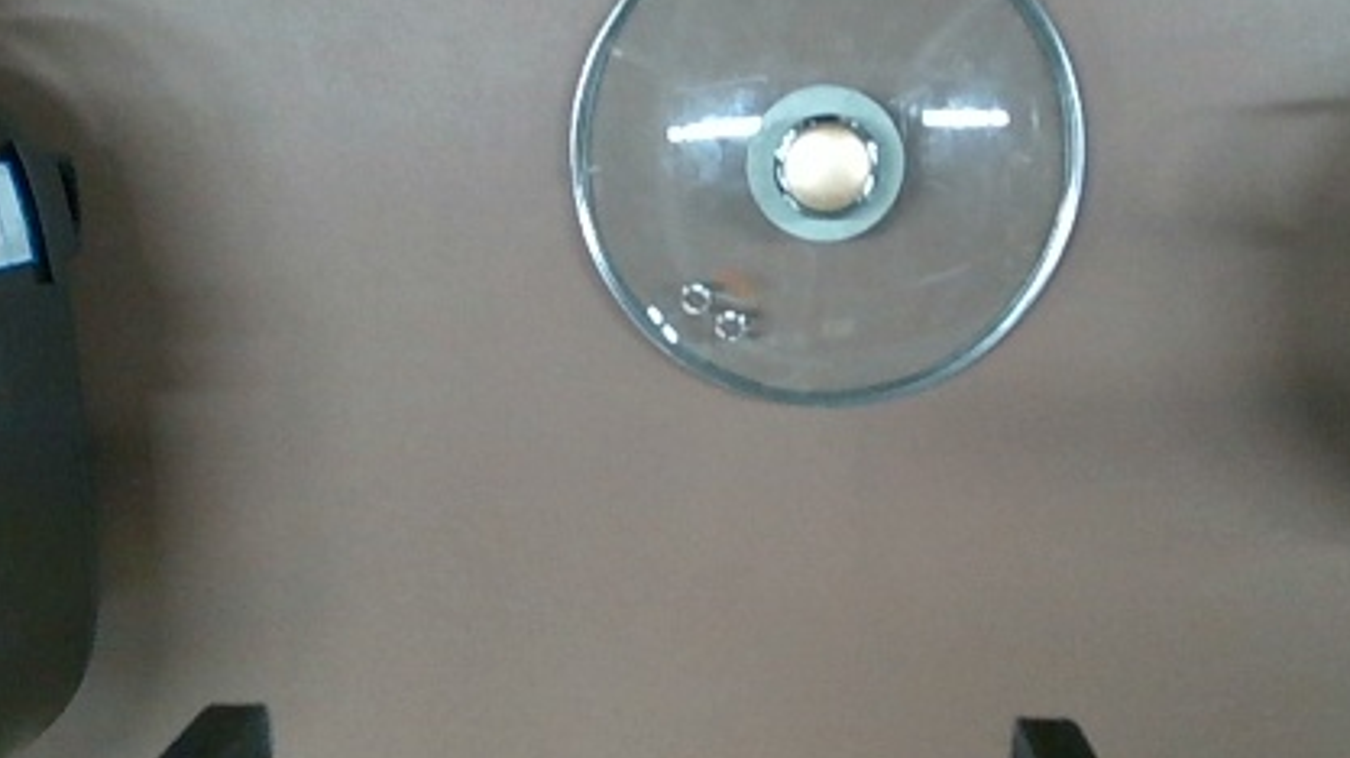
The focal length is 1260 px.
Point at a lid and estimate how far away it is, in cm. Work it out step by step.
Position in the image: (937, 234)
Endpoints: (571, 150), (1082, 150)
Size in pixels = 1082 - 571 = 511 px
Real size ~ 24.3 cm
Distance = focal length * real size / size in pixels = 1260 * 24.3 / 511 = 59.9 cm
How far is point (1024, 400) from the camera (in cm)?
61.4
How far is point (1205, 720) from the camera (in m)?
0.635
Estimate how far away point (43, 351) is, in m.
0.552
